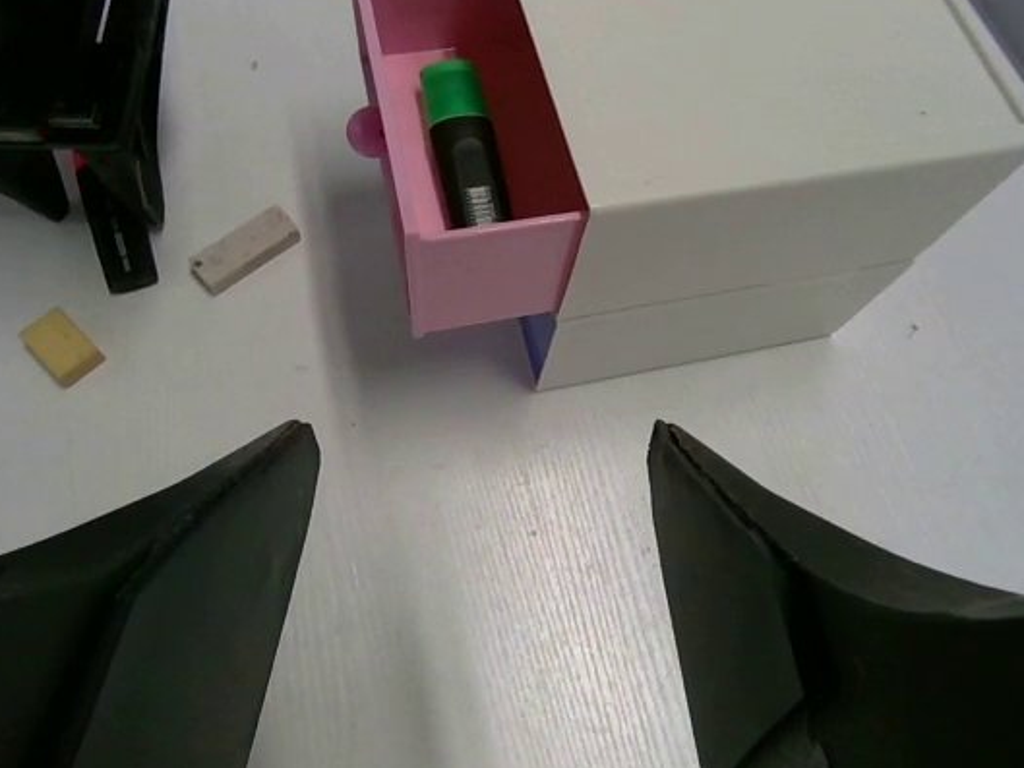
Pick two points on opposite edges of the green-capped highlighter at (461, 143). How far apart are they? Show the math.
Actual size: about 2.5 cm
Edges: (435, 149), (494, 136)
Size in pixels = sqrt((494 - 435)^2 + (149 - 136)^2) = 60 px
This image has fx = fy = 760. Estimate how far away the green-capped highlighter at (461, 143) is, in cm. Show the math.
Depth = focal length * actual size / size in pixels = 760 * 2.5 / 60 = 31.7 cm
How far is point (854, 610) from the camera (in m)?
0.064
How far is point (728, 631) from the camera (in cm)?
9.9
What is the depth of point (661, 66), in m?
0.263
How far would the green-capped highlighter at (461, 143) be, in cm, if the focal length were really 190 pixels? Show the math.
Depth = focal length * actual size / size in pixels = 190 * 2.5 / 60 = 7.9 cm
